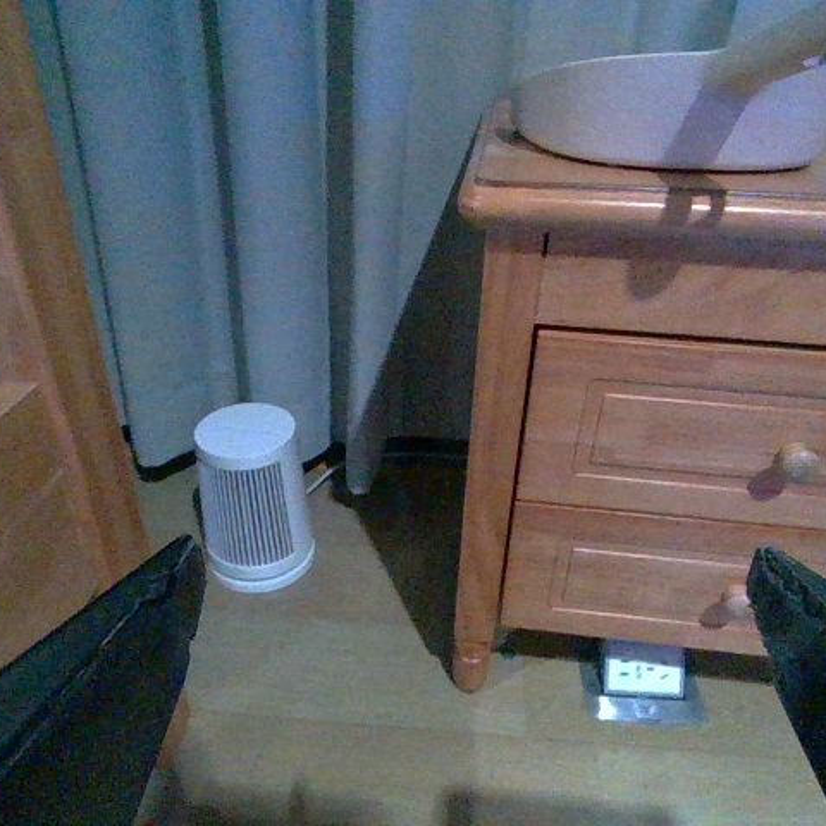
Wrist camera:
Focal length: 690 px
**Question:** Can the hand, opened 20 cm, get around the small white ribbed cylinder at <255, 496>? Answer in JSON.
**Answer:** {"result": true}

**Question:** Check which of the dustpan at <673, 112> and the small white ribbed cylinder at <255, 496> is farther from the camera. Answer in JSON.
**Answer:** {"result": "small white ribbed cylinder"}

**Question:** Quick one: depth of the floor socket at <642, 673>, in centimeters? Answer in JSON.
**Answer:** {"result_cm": 66.6}

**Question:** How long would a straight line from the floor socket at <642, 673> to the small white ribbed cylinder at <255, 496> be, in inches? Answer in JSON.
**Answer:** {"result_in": 17.3}

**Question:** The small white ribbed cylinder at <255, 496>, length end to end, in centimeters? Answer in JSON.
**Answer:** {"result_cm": 22.1}

